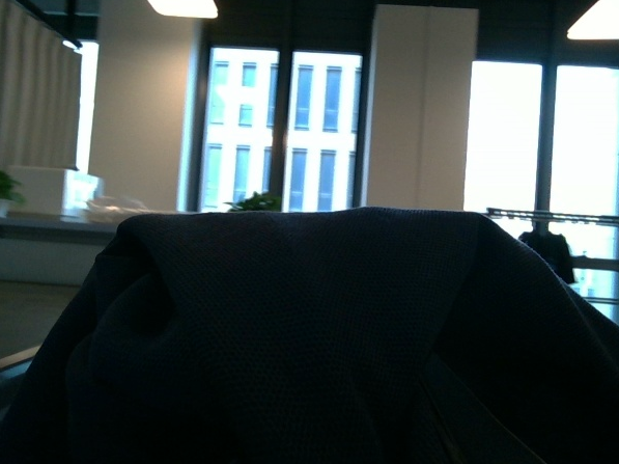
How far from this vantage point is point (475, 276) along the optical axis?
96 mm

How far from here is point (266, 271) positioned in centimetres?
7.5

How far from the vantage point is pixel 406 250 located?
86 millimetres

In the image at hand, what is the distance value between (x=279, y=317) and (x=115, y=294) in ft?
0.142

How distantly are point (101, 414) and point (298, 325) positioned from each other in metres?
0.048

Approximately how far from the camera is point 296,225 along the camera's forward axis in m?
0.087

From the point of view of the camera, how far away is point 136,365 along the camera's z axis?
0.075 meters

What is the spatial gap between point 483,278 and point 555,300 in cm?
1.6

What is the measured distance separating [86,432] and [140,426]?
0.014m

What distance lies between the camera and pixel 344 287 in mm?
78

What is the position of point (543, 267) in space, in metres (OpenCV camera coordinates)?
(0.054, 0.008, 0.094)

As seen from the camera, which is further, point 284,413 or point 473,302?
point 473,302

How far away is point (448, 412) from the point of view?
65 mm

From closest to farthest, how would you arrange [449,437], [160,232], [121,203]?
1. [449,437]
2. [160,232]
3. [121,203]

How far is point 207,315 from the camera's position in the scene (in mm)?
70

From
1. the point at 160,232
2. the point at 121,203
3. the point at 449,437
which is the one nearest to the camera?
the point at 449,437

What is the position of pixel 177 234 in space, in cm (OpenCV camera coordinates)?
(-2.6, 0.0, 8.2)

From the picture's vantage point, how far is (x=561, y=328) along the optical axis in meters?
0.091

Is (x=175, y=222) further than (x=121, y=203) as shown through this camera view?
No

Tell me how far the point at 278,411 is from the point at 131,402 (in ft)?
0.111

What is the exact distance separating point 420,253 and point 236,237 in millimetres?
38

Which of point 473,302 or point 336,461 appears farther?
point 473,302

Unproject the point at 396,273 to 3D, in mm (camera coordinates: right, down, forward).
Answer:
(17, 8, 82)
